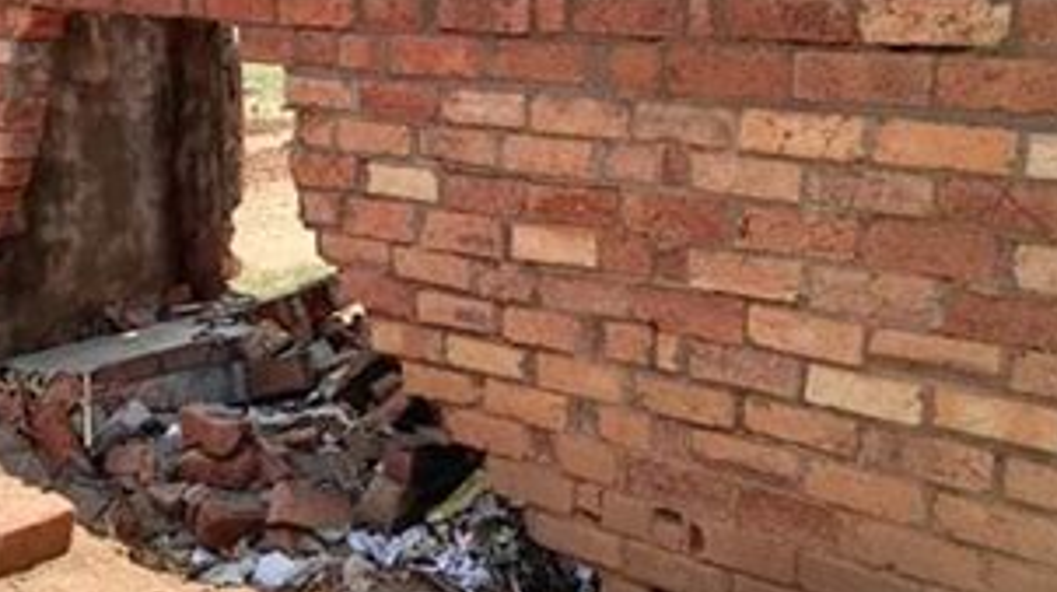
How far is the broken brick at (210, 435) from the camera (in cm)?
457.8
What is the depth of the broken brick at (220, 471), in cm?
452.3
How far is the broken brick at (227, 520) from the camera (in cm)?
425.0
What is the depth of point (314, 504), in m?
4.19
